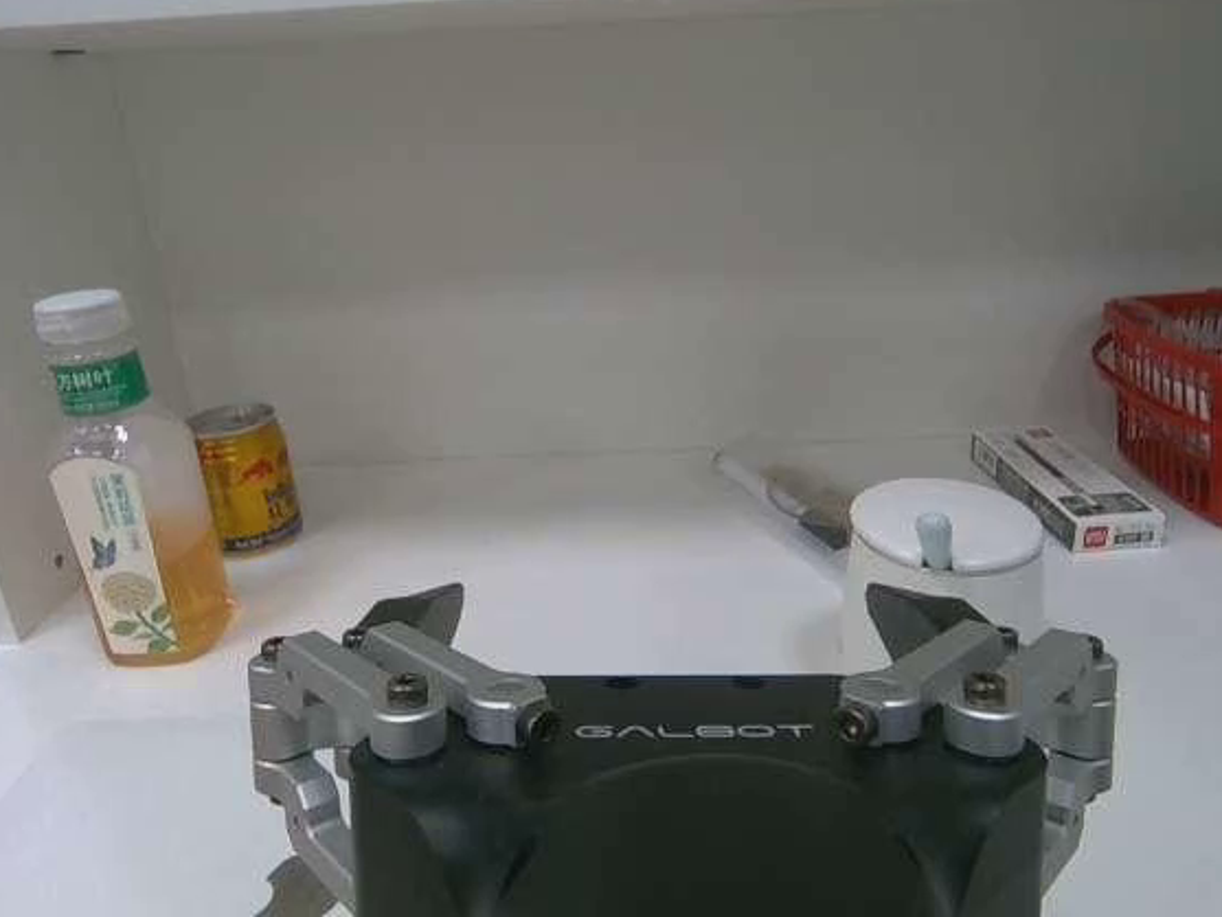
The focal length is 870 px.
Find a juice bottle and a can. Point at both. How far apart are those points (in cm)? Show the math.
Juice bottle: at (128, 488), depth ≈ 43.9 cm
Can: at (240, 444), depth ≈ 56.1 cm
Difference in the image plane ≈ 1.7 cm
Depth difference = 56.1 - 43.9 = 12.2 cm
Distance = √(difference in the image plane² + depth difference²) = √(1.7² + 12.2²) = 12.3 cm
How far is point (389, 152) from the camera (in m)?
0.636
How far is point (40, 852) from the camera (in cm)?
35.7
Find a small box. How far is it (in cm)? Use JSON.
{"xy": [1089, 510], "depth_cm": 54.2}
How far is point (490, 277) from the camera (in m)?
0.669
